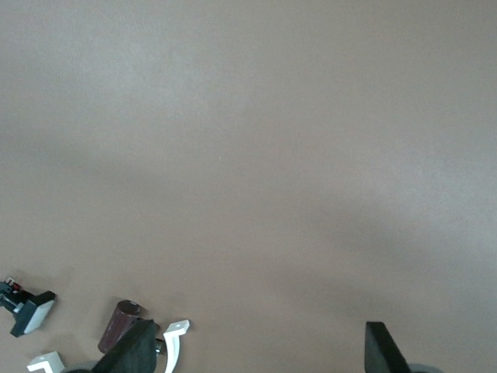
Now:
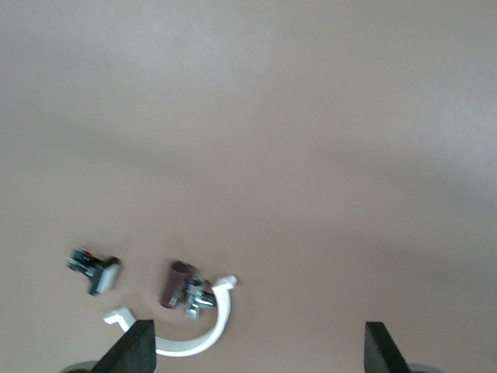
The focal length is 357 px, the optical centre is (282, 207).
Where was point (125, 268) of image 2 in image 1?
[61, 306]
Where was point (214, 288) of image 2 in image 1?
[165, 334]
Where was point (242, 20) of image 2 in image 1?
[225, 56]
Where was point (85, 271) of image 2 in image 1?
[13, 307]
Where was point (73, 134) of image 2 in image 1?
[21, 150]
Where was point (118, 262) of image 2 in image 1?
[54, 298]
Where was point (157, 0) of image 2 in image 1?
[139, 24]
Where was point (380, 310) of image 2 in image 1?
[341, 364]
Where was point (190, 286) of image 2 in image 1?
hidden
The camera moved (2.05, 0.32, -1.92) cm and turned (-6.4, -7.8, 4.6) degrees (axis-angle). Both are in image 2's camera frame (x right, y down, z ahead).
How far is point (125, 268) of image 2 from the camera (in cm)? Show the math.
In image 1: (61, 306)
Lens distortion: small
Corrected for the turn = (61, 306) rotated by (6.4, 7.8, -4.6) degrees = (134, 273)
Parallax in x = 134 - 125 = 9 px, too small to triangulate
Depth by eye: about 50.5 cm
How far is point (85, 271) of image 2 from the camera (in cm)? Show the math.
In image 1: (13, 307)
Lens distortion: small
Corrected for the turn = (13, 307) rotated by (6.4, 7.8, -4.6) degrees = (94, 276)
Parallax in x = 94 - 85 = 9 px, too small to triangulate
Depth by eye: about 48.7 cm
